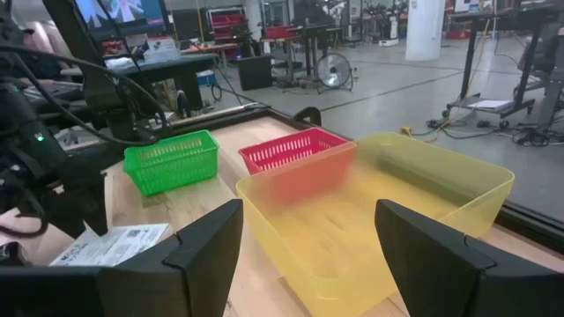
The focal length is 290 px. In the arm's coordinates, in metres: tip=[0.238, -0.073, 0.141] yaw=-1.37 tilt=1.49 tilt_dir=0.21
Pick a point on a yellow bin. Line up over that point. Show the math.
Yellow bin: at (314, 232)
Going straight down, the gripper lands: below the picture
Offset right in the picture ≈ 0.017 m
Offset up in the picture ≈ 0.186 m
Picture right, in the arm's axes = (cos(yaw), sin(yaw)) = (cos(-1.37), sin(-1.37)) = (0.199, -0.980)
Picture up, in the arm's axes = (-sin(yaw), cos(yaw)) = (0.980, 0.199)
Move = offset right × picture right + offset up × picture up = 0.017 × (0.199, -0.980) + 0.186 × (0.980, 0.199) = (0.186, 0.020) m
Target = tip + move = (0.238, -0.073) + (0.186, 0.020) = (0.424, -0.053) m
Distance to move = √(0.186² + 0.020²) = 0.187 m
Lined up before the move (within 0.02 m)? 0.187 ≥ 0.02, so no
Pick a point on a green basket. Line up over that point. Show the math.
Green basket: at (173, 163)
Going straight down, the gripper lands: below the picture
Offset right in the picture ≈ -0.198 m
Offset up in the picture ≈ 0.325 m
Picture right, in the arm's axes = (cos(yaw), sin(yaw)) = (cos(-1.37), sin(-1.37)) = (0.199, -0.980)
Picture up, in the arm's axes = (-sin(yaw), cos(yaw)) = (0.980, 0.199)
Move = offset right × picture right + offset up × picture up = -0.198 × (0.199, -0.980) + 0.325 × (0.980, 0.199) = (0.279, 0.259) m
Target = tip + move = (0.238, -0.073) + (0.279, 0.259) = (0.517, 0.186) m
Distance to move = √(0.279² + 0.259²) = 0.381 m
Lined up before the move (within 0.02 m)? 0.381 ≥ 0.02, so no
